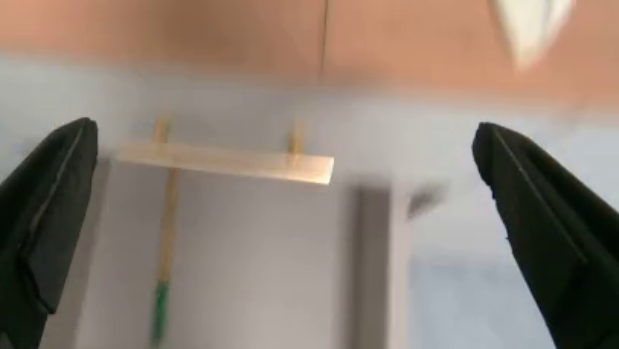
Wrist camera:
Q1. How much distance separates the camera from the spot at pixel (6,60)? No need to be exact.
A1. 21 centimetres

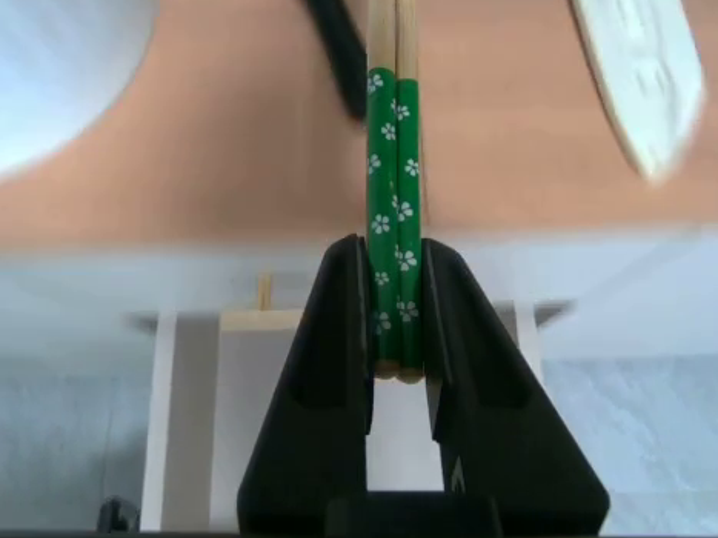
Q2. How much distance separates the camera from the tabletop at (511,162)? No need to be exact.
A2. 21 centimetres

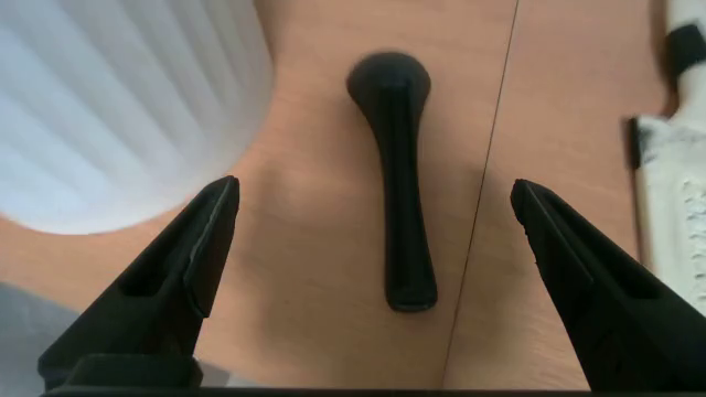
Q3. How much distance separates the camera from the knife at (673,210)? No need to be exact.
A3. 16 centimetres

